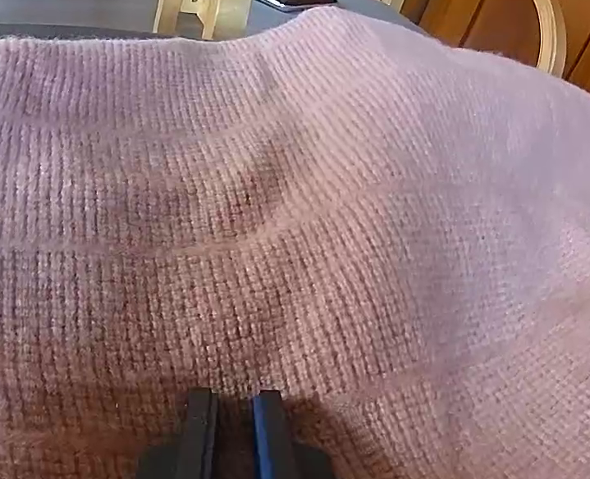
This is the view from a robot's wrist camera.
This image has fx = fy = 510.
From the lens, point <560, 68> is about 64.7 cm away.
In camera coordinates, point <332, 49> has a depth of 21.0 cm.
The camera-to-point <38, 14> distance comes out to 143.4 cm.
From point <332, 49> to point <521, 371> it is 14.9 cm.
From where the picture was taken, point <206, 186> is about 14.7 cm away.
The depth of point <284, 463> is 8.5 cm.
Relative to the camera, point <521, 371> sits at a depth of 14.0 cm.
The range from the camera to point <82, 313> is 11.0 cm.
